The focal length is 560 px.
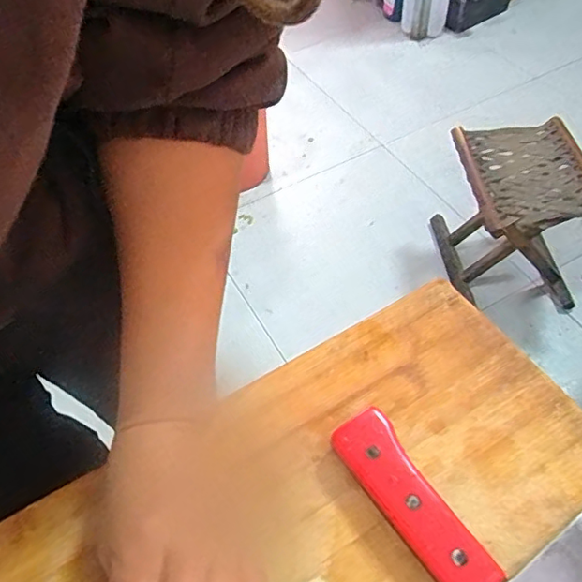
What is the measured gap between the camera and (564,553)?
0.869 ft

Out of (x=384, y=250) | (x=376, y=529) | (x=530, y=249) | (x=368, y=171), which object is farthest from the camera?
(x=368, y=171)

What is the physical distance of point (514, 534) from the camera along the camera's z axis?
275mm

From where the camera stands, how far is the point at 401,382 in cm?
32.7

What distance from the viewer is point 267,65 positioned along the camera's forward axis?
0.250 m

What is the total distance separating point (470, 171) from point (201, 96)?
93.4cm

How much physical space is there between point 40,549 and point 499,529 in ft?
0.754

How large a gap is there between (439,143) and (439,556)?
1.372 meters

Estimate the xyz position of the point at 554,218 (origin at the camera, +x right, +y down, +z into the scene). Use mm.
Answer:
(474, -131, 1010)

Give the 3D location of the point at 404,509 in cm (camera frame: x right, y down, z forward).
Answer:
(5.4, 10.4, 26.9)

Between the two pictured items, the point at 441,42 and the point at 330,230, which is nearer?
the point at 330,230

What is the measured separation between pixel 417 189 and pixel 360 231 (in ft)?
0.610

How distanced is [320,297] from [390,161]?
46.9 centimetres

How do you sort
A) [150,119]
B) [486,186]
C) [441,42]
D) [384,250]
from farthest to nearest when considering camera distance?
[441,42]
[384,250]
[486,186]
[150,119]

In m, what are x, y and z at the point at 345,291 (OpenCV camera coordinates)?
(0.129, -0.001, 1.322)

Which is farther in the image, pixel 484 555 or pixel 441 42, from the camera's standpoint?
pixel 441 42

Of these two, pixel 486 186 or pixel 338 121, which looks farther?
pixel 338 121

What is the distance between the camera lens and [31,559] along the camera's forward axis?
28.2cm

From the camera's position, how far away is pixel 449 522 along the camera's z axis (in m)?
0.266

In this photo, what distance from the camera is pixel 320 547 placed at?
27.7 centimetres

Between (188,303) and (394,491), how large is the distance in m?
0.136

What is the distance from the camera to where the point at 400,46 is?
1.890m

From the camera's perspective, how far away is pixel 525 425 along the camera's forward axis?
305 millimetres
